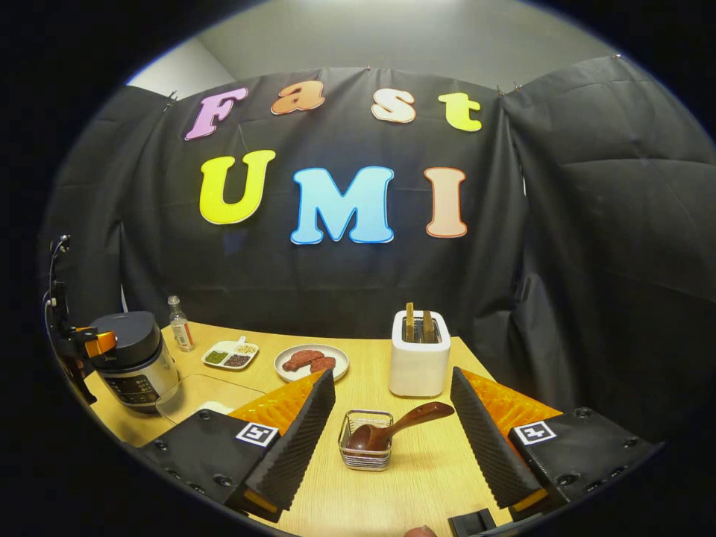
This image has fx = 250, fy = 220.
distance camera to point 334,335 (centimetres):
87.7
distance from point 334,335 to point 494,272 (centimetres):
68.2
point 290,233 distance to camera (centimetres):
83.5
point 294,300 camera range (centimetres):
86.0
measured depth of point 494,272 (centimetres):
82.5
